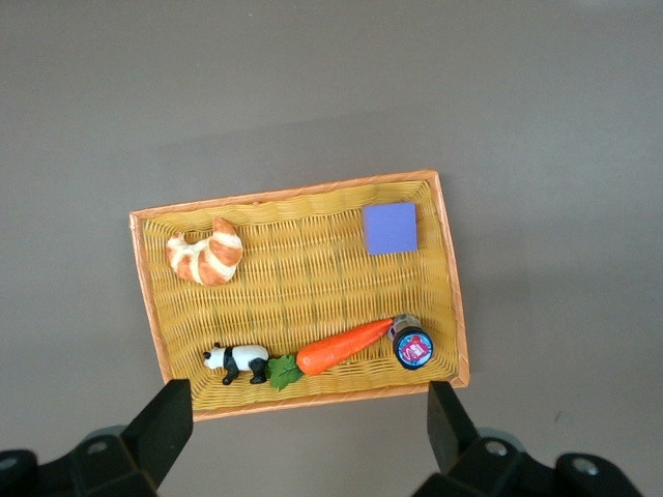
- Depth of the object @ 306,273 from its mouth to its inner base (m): 0.063
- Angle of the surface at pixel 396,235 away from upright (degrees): 89
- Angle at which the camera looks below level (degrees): 86
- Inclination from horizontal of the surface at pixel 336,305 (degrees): 2
